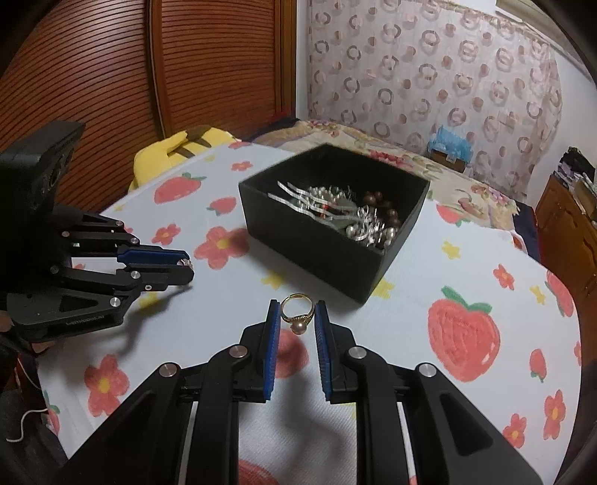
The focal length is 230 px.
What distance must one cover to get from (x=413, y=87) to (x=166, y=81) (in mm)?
1764

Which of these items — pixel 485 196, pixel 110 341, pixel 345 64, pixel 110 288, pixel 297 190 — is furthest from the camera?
pixel 345 64

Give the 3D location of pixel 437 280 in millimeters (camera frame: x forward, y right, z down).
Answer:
(177, 126, 26)

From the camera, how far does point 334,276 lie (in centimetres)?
16.7

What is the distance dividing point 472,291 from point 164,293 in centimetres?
27.7

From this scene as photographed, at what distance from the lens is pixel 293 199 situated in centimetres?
23.8

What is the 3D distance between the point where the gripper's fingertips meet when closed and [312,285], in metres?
0.051

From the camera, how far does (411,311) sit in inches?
6.25

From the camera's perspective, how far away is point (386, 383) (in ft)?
0.198

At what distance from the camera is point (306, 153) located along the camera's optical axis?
0.741 feet

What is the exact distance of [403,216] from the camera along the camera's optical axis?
22.2cm

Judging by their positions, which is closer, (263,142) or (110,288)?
(110,288)

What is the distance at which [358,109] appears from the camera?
173.5cm

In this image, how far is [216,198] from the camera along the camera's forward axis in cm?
26.8

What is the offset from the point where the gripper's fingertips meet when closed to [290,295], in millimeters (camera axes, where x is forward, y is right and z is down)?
(40, -6, -4)

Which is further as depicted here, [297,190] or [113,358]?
[297,190]

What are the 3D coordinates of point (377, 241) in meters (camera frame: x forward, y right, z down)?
(0.171, 0.062, -0.008)

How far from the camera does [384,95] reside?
1.512m

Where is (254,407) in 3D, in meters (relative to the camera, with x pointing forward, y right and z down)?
(0.114, -0.026, 0.094)

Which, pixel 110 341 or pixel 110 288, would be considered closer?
pixel 110 288

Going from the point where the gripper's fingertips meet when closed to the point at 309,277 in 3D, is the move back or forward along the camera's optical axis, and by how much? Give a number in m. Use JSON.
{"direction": "forward", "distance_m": 0.055}

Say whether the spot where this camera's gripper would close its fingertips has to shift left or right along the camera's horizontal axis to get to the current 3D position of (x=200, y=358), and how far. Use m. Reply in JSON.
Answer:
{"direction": "left", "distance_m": 0.067}

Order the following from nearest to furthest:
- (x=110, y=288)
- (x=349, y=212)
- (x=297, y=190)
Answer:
(x=110, y=288) < (x=349, y=212) < (x=297, y=190)

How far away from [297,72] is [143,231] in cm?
226.2

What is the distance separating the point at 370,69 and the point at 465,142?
0.985 meters

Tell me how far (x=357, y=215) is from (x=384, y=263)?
0.247 feet

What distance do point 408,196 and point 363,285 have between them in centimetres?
12.1
